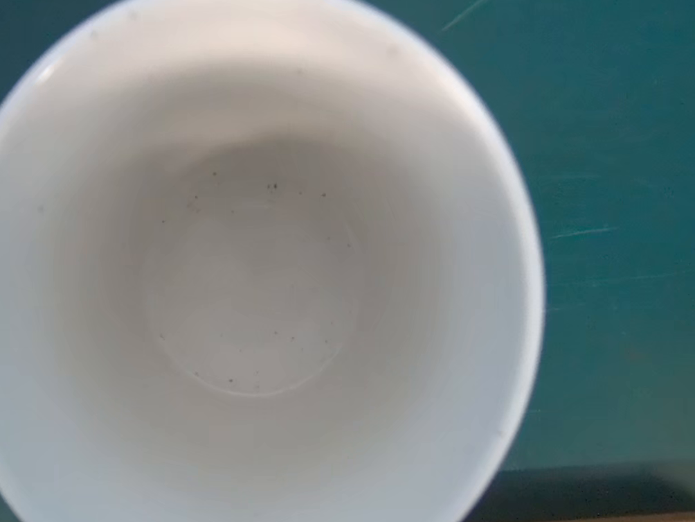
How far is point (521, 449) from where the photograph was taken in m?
0.167

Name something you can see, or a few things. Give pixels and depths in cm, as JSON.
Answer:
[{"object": "lilac mug", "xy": [244, 288], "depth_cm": 13.1}]

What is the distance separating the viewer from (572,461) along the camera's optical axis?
17.0 centimetres

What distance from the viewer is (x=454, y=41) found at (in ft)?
0.523

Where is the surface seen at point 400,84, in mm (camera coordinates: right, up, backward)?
(7, 23, -69)

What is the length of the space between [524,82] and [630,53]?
35 millimetres

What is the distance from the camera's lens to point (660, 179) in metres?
0.173

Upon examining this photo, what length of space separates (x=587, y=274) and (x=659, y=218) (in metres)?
0.029

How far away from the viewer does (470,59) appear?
16.1 cm

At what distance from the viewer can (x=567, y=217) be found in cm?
16.8

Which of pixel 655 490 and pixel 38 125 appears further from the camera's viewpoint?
pixel 655 490

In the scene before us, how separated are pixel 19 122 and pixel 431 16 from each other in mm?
134

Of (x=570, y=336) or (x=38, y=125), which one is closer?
(x=38, y=125)

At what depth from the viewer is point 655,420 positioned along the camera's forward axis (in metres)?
0.175

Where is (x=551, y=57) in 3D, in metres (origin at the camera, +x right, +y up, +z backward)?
(0.063, 0.061, -0.165)

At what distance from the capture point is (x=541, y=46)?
0.540 feet

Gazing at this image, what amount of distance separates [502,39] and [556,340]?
93 millimetres
